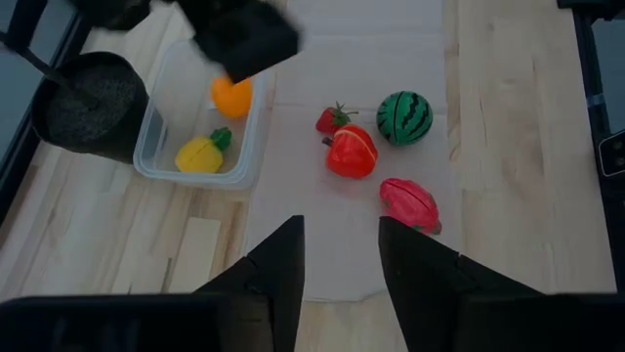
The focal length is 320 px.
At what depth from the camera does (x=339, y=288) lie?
0.346 m

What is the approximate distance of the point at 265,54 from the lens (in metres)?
0.189

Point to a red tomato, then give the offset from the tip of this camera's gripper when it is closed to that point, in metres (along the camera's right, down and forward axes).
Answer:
(353, 152), offset (0.032, -0.048, 0.239)

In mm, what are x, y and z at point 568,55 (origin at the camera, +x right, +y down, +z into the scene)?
(338, -164, 416)

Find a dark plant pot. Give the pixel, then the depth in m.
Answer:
[90, 106], 0.351 m

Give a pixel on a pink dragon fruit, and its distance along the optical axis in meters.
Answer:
(412, 203), 0.326 meters

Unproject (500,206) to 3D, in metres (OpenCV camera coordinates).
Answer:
(0.213, 0.032, 0.360)

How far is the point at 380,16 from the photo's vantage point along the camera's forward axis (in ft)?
1.522

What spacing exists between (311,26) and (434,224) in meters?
0.334

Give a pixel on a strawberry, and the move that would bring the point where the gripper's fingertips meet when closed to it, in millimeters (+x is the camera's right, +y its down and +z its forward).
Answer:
[333, 119], offset (12, -90, 275)

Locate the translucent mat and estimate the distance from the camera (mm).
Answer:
[341,225], 368 mm

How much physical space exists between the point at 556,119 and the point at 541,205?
4.58 inches

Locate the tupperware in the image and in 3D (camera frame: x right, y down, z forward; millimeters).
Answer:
(200, 116), at (-158, -85, 437)

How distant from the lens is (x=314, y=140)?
40.7cm

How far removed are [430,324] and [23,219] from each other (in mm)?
532

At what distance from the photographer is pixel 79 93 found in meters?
0.340

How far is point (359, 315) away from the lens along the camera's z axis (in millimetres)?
338

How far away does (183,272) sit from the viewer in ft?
1.213

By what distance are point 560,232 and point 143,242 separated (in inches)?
19.09

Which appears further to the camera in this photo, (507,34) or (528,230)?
(507,34)

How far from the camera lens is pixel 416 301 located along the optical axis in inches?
3.05

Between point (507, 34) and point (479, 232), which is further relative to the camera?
point (507, 34)
